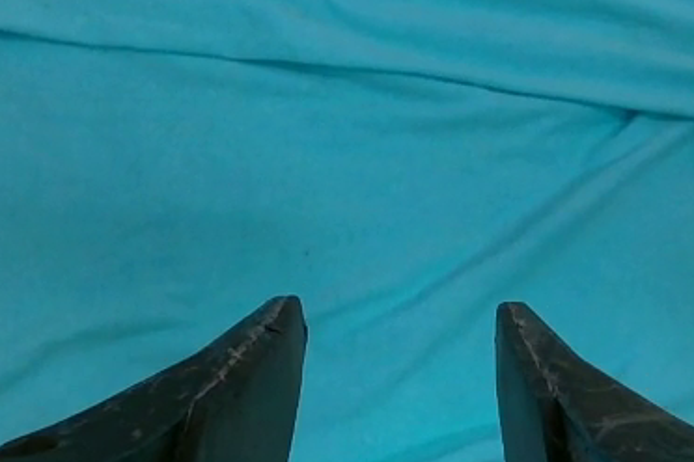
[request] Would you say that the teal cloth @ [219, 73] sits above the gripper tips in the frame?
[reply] Yes.
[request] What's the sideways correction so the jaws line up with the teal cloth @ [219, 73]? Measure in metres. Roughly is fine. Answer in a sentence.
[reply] Centering the tool tip on the teal cloth @ [219, 73] calls for a sideways translation of 0.08 metres to the left.
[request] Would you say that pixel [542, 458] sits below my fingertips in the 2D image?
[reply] Yes.
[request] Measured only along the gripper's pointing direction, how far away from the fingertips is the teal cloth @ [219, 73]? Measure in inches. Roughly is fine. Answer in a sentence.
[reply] Projected onto the approach axis, the distance from the fingertips to the teal cloth @ [219, 73] comes to 6 inches.
